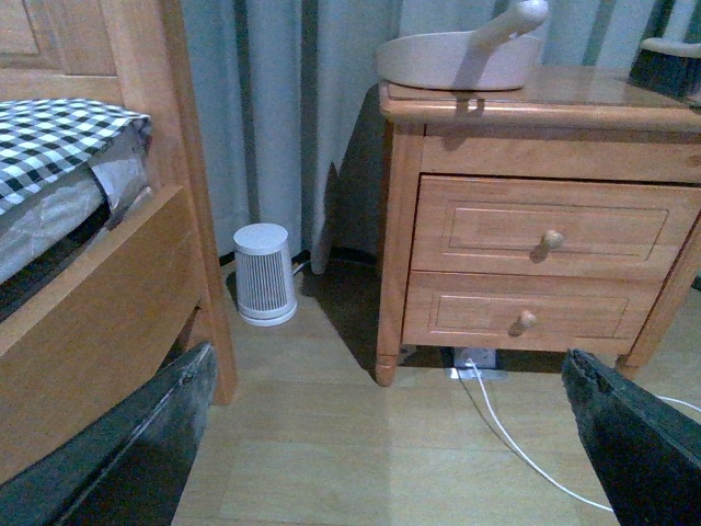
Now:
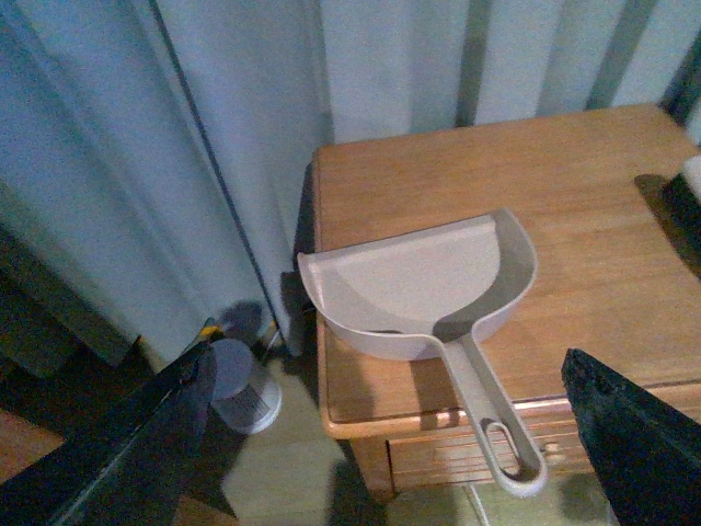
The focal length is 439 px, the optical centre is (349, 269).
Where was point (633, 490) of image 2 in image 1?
on the gripper
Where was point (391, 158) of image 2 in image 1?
hidden
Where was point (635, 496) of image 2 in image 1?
on the gripper
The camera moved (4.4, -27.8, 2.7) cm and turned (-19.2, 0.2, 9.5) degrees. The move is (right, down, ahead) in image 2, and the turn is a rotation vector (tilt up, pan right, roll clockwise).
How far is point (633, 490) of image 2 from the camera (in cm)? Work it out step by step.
Same point in image 1: it moves with the camera, so can't triangulate
Estimated depth ≈ 8.1 cm
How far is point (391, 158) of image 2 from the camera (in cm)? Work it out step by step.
Same point in image 1: hidden, so can't triangulate
Estimated depth ≈ 60.7 cm
